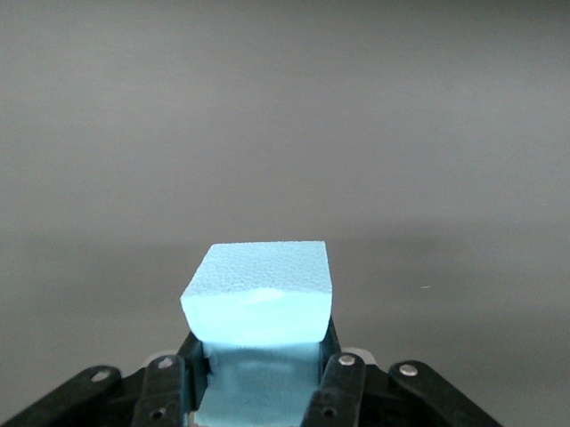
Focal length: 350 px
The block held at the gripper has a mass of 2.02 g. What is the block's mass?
2.02 g
Find the distance between the surface at (x=515, y=298) and the blue block @ (x=259, y=298). Measure in millimeters. Roughly is fine.
459 millimetres
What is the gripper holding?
It appears to be holding a pale blue foam-like block between its fingers.
Tell me how far into the scene the surface at (x=210, y=261) sits, measured from the camera. Measure in millimeters. Roughly is fine.
149 millimetres
Straight-line distance, the surface at (x=209, y=239) to the surface at (x=210, y=261)? Measure in millimeters. Roughly is fine.
289 millimetres
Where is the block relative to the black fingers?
Between them
Camera distance of the blue block @ (x=259, y=298)? Measure in millimeters. Roughly is fine.
126 millimetres
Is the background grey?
Yes, it's grey.
